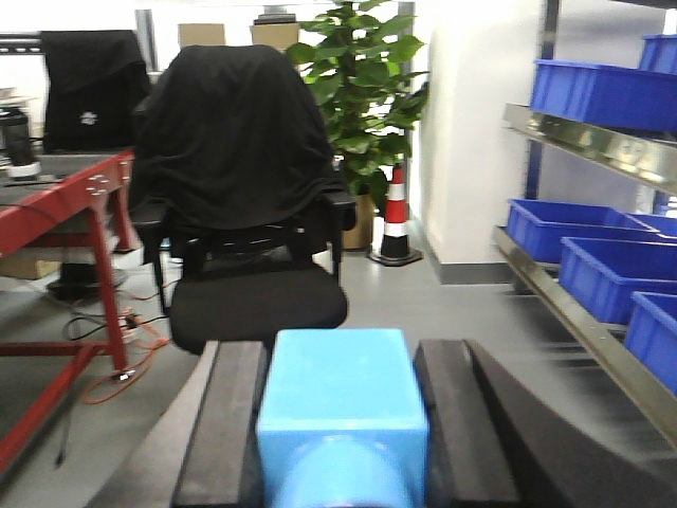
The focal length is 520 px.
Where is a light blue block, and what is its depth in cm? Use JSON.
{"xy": [342, 425], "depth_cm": 8.4}
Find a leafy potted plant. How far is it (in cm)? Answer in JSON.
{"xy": [358, 82], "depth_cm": 246.2}
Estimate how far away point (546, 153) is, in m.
2.21
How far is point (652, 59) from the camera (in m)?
1.83
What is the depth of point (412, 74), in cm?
256.4
